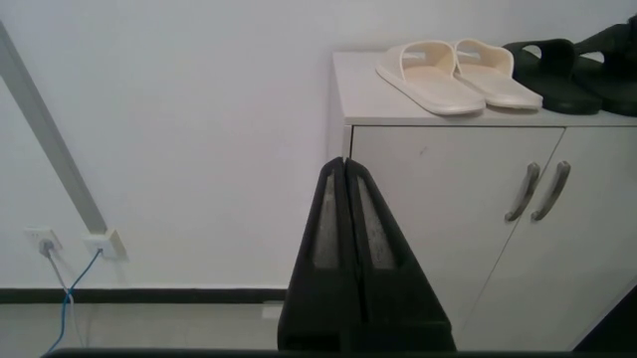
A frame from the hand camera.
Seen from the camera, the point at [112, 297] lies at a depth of 0.813 meters.
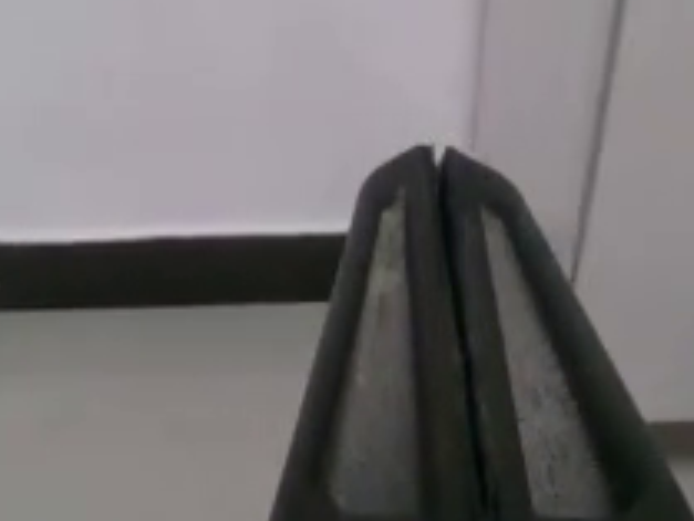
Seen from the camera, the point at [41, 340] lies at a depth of 0.751 meters.
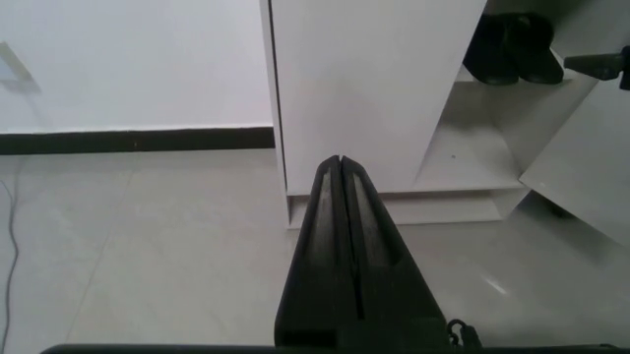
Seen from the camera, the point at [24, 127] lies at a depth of 0.651 meters.
